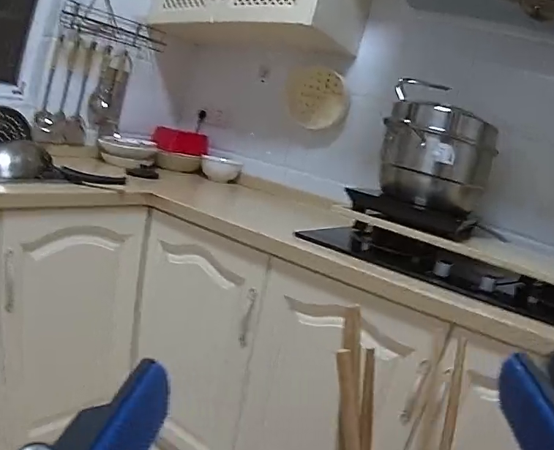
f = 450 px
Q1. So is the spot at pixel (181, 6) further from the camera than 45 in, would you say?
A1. yes

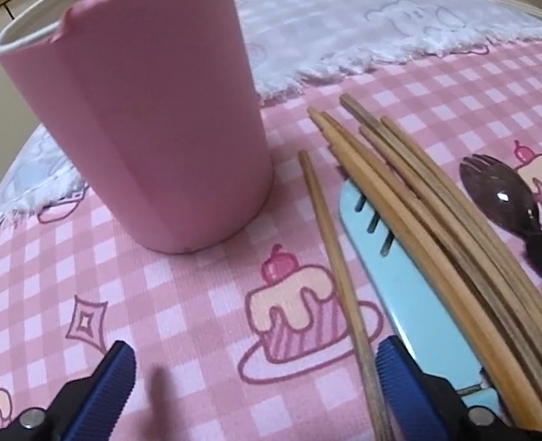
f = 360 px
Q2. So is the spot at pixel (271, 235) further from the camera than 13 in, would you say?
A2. no

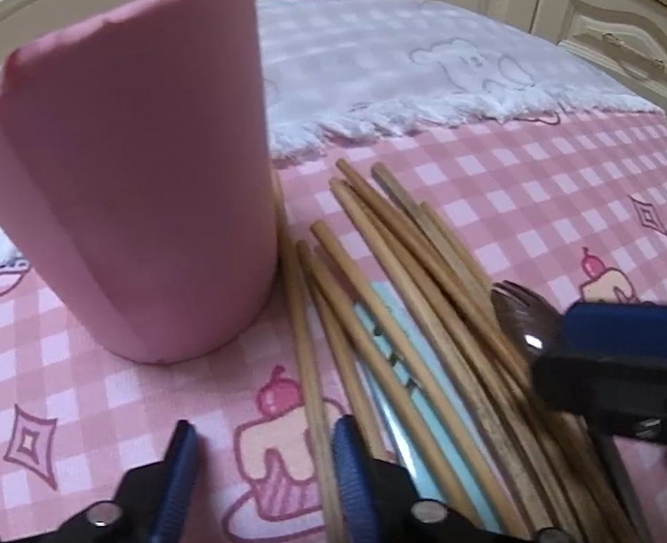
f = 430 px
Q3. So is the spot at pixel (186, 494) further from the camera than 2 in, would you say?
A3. yes

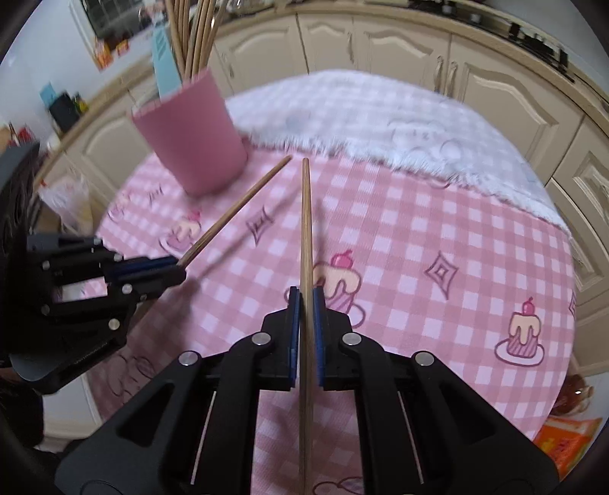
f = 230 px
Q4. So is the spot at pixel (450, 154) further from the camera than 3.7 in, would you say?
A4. yes

